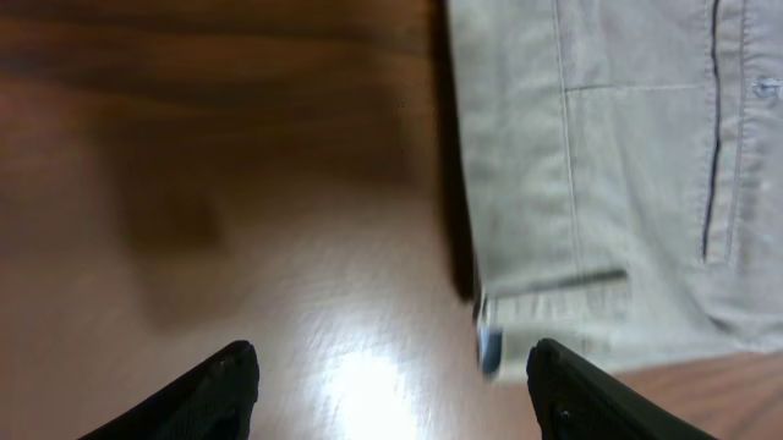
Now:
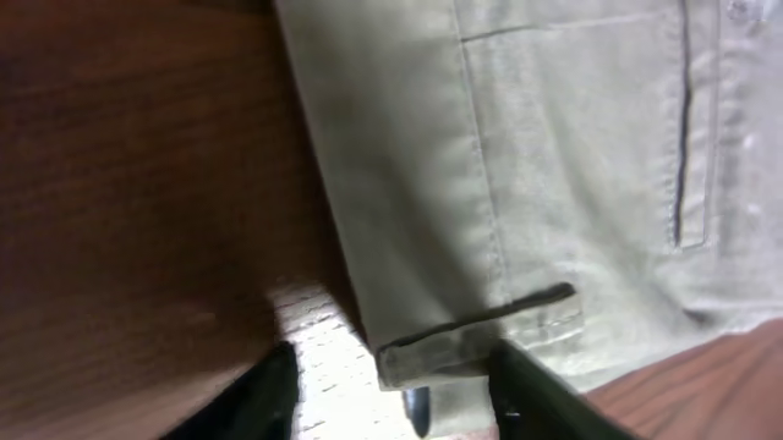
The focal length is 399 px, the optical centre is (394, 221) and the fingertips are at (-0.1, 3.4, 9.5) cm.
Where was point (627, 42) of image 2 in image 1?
[673, 103]
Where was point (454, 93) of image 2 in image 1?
[556, 124]
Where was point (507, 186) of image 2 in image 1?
[586, 190]
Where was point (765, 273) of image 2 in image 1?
[776, 294]
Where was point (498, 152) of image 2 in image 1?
[582, 166]
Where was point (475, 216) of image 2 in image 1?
[562, 210]
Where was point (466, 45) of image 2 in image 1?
[567, 93]
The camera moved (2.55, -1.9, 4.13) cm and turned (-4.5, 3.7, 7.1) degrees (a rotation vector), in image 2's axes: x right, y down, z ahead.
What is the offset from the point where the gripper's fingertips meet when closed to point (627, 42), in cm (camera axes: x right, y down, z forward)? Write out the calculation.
Same point in image 1: (673, 103)
Lens distortion: small
Corrected for the turn = (673, 103) rotated by (4.5, -3.7, -7.1) degrees = (626, 42)
Shift in x = 626 − 627 = -1 px, too small to triangulate
Depth by eye ≈ 12.3 cm
Right of the camera = (x − centre x) × depth ÷ focal length = (627 − 394) × 12.3 ÷ 399 = 7.2 cm
Down from the camera = (y − centre y) × depth ÷ focal length = (42 − 221) × 12.3 ÷ 399 = -5.5 cm
Offset = (right, down, depth) − fingertips = (7.2, -5.5, 12.3) − (-0.1, 3.4, 9.5) = (7.3, -8.9, 2.8) cm
Is that point where the fingertips would close? no
